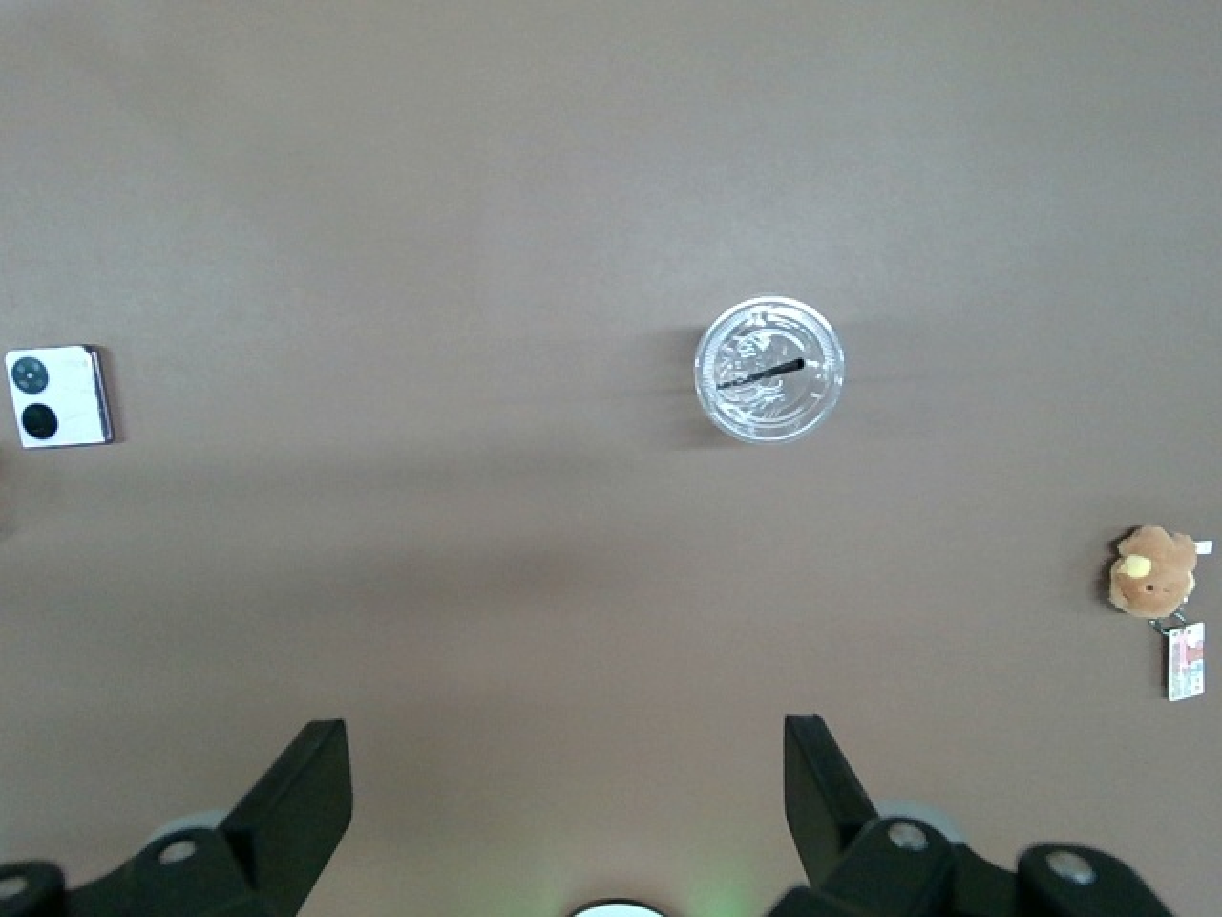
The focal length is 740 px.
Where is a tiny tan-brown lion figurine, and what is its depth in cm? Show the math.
Pixel: (1152, 574)
Endpoints: (1141, 615), (1166, 531)
Size in the image = √((1166 − 1141)² + (615 − 531)²) = 88 px
Physical size ≈ 7.4 cm
Depth = focal length × physical size ÷ size in the image = 740 × 7.4 ÷ 88 = 62.2 cm
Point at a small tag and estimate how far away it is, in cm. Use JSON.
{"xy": [1186, 640], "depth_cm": 64.9}
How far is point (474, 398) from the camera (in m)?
0.638
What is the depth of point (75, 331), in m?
0.641
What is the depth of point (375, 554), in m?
0.666
